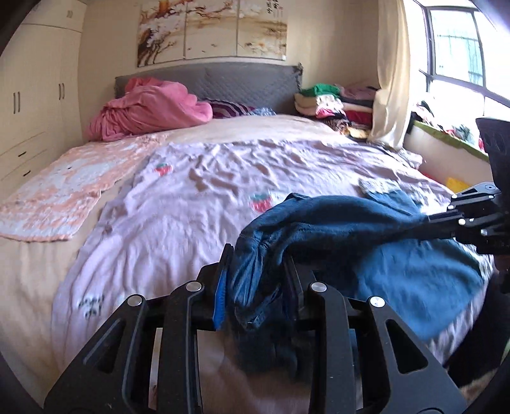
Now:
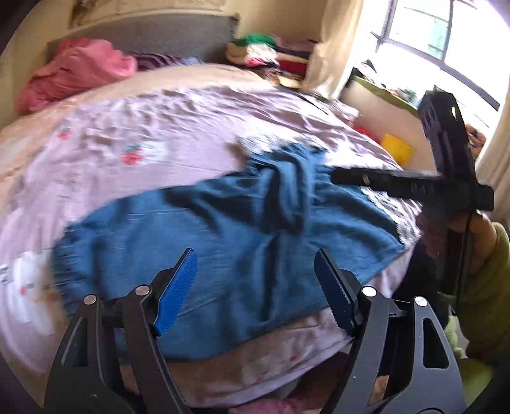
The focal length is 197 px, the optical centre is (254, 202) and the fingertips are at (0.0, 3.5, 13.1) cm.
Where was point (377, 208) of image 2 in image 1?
[465, 251]
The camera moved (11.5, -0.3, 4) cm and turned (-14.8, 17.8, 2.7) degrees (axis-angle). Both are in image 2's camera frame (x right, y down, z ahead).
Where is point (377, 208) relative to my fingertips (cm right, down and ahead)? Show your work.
Same point in image 1: (465, 251)
Lens distortion: too large to triangulate
Depth ≈ 27.1 cm
Right of the camera ≈ 19.7 cm
Down from the camera ≈ 0.9 cm
From the fingertips = (right, down, depth) - fingertips = (19.7, 0.9, 27.1) - (0.0, 3.5, 13.1) = (19.7, -2.6, 14.0) cm
Between the fingers? no
